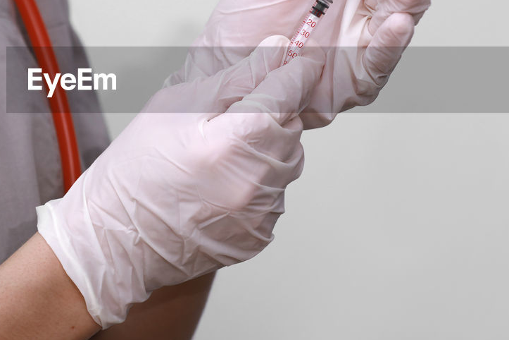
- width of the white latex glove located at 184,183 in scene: 8 centimeters
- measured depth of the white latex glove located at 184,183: 49 centimeters
